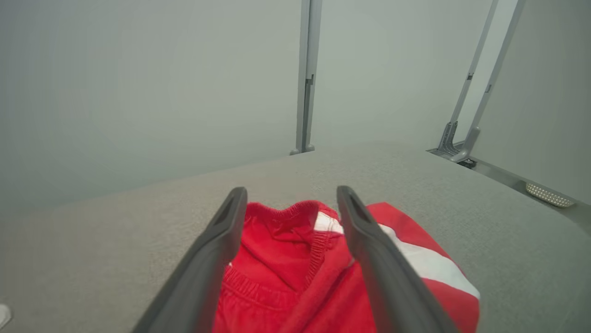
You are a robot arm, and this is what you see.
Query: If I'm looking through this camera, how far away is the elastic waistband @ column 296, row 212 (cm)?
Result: 26.7 cm.
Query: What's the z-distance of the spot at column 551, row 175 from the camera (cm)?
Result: 85.0 cm.
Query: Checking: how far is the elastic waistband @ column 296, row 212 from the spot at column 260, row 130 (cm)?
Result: 53.6 cm.
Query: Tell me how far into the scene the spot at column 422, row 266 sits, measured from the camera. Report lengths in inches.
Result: 7.8 in.
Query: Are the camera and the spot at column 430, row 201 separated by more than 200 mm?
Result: Yep.
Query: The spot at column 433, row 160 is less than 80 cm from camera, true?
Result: Yep.
